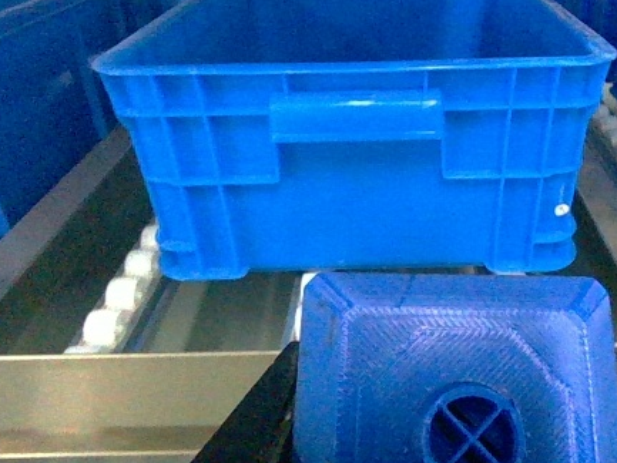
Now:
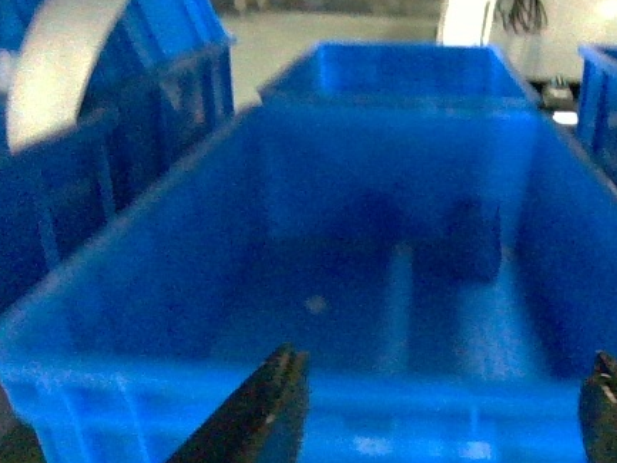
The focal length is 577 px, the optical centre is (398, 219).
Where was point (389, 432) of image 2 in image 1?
[371, 94]
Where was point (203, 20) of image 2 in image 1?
out of view
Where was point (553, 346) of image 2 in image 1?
hidden
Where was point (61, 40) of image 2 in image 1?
out of view
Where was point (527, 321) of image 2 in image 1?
hidden
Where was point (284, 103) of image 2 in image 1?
out of view
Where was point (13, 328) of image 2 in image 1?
[109, 56]
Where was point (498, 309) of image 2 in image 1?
hidden
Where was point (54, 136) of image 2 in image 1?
out of view
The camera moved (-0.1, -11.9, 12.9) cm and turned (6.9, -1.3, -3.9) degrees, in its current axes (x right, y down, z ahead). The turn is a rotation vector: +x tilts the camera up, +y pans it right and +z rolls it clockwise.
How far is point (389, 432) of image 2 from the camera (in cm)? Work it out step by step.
In image 1: (371, 94)
Lens distortion: small
Without the rotation = (371, 94) rotated by (-6.9, 1.3, 3.9) degrees = (391, 164)
Disparity in y = 164 - 432 = -268 px
Pixels from centre = 164 - 219 = -55 px
Depth = (focal length * move down - pixels from centre * move ahead) / disparity = (577 * (-11.9) - (-55) * 12.9) / (-268) = (-6866.3 - (-709.5)) / (-268) = -6156.8 / (-268) = 23.0 cm
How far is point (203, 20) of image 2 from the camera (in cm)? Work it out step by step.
In image 1: out of view, so can't triangulate
Depth ≈ 92.4 cm
